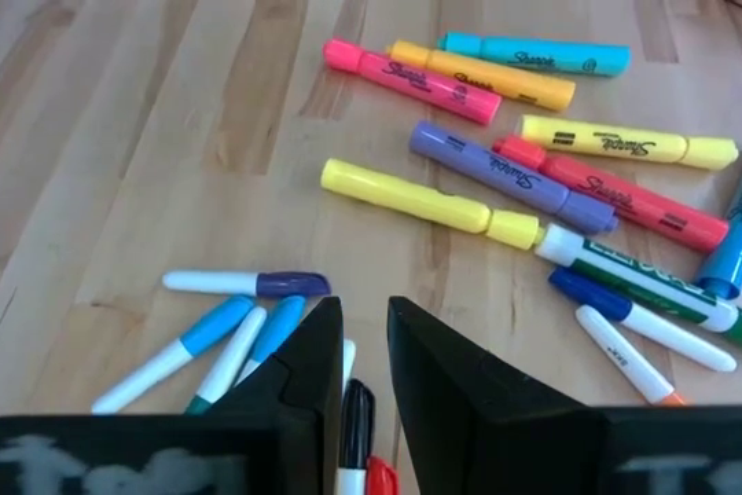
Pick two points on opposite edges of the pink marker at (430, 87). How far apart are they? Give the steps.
True size ≈ 11.7 cm
Endpoints: (325, 47), (494, 111)
Size in the image = sqrt((494 - 325)^2 + (111 - 47)^2) = 181 px
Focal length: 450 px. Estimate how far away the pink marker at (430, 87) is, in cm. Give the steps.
Depth = focal length * true size / size in the image = 450 * 11.7 / 181 = 29.1 cm
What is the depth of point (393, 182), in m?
0.247
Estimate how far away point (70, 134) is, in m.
0.289
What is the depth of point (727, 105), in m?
0.285
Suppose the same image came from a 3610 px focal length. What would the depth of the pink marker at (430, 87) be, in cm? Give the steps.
Depth = focal length * true size / size in the image = 3610 * 11.7 / 181 = 233.4 cm
